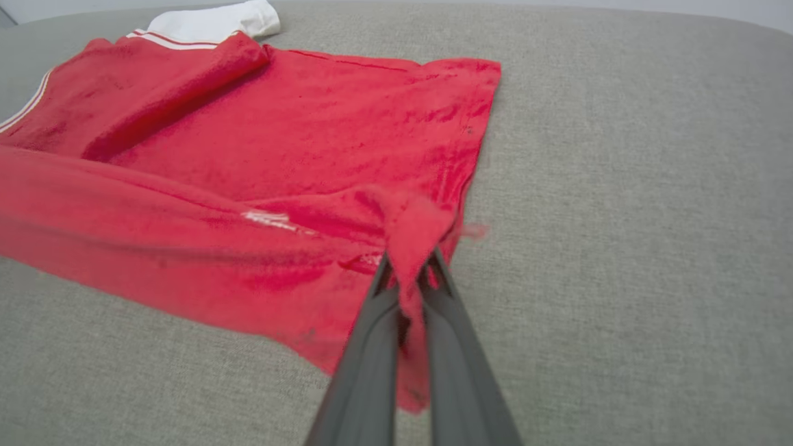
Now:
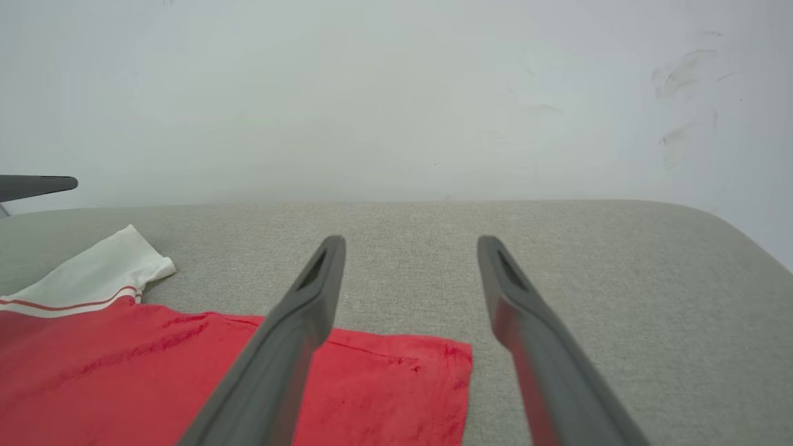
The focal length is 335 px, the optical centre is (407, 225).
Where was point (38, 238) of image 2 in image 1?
[54, 39]
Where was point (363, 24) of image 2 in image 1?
out of view
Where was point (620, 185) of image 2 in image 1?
[708, 8]
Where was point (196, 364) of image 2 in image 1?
[224, 142]
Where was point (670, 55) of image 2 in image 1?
out of view
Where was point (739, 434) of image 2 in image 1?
[774, 243]
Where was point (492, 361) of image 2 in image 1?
[526, 154]
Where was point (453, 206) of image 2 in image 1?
[502, 6]
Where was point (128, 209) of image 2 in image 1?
[138, 10]
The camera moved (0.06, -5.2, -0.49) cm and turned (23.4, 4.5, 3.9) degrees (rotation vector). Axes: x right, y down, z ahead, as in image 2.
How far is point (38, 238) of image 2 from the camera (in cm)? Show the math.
Match in image 1: (54, 39)
Lens distortion: too large to triangulate
Depth by eye ≈ 41.5 cm
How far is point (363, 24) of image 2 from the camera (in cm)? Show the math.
Match in image 1: out of view, so can't triangulate
Depth by eye ≈ 47.1 cm
